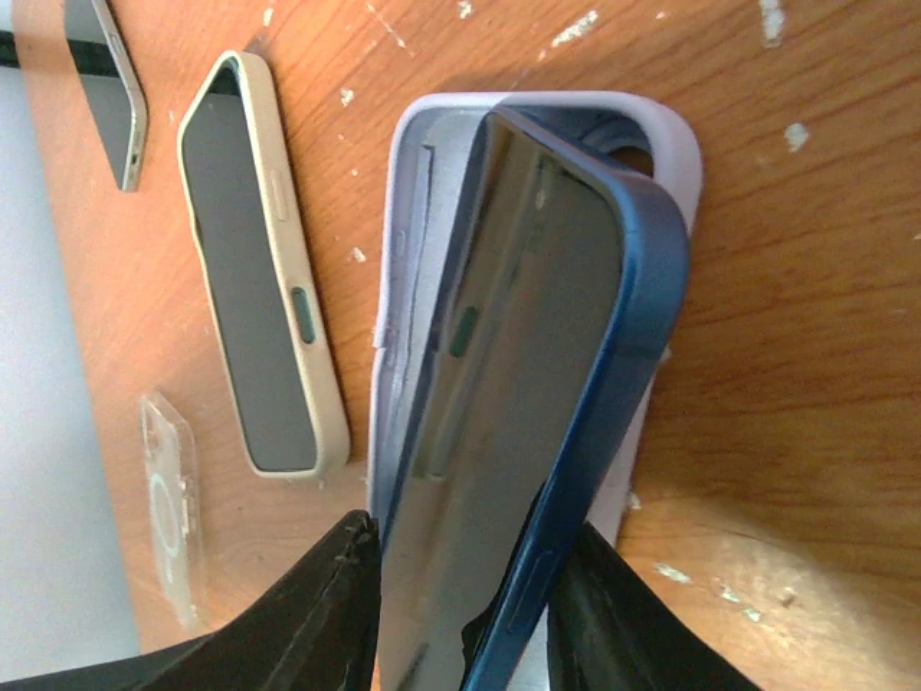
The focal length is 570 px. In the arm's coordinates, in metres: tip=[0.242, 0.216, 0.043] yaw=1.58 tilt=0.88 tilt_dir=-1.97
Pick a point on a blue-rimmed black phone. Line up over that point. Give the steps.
Blue-rimmed black phone: pixel (561, 291)
Going straight down, the gripper lands at: (593, 478)
Error right in the image ≈ 0.014 m (as if seen from straight overhead; perspective puts the point's pixel left of the landing spot)
Error up in the image ≈ 0.041 m
Image right, in the arm's axes = (cos(yaw), sin(yaw)) = (cos(1.58), sin(1.58)) = (-0.009, 1.000)
Image up, in the arm's axes = (-sin(yaw), cos(yaw)) = (-1.000, -0.009)
Move = error right × image right + error up × image up = 0.014 × (-0.009, 1.000) + 0.041 × (-1.000, -0.009) = (-0.041, 0.014) m
New position = tip + move = (0.242, 0.216) + (-0.041, 0.014) = (0.201, 0.230) m
Distance to move = √((-0.041)² + 0.014²) = 0.043 m
Lined up already (within 0.02 m)? 0.043 ≥ 0.02, so no
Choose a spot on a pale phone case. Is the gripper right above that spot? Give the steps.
Pale phone case: pixel (256, 87)
Going straight down, the gripper lands at: (593, 478)
Error right in the image ≈ -0.129 m
Error up in the image ≈ 0.102 m
Image right, in the arm's axes = (cos(yaw), sin(yaw)) = (cos(1.58), sin(1.58)) = (-0.009, 1.000)
Image up, in the arm's axes = (-sin(yaw), cos(yaw)) = (-1.000, -0.009)
Move = error right × image right + error up × image up = -0.129 × (-0.009, 1.000) + 0.102 × (-1.000, -0.009) = (-0.101, -0.130) m
New position = tip + move = (0.242, 0.216) + (-0.101, -0.130) = (0.141, 0.086) m
Distance to move = √((-0.101)² + (-0.130)²) = 0.165 m
Lined up (within 0.02 m)? 0.165 ≥ 0.02, so no
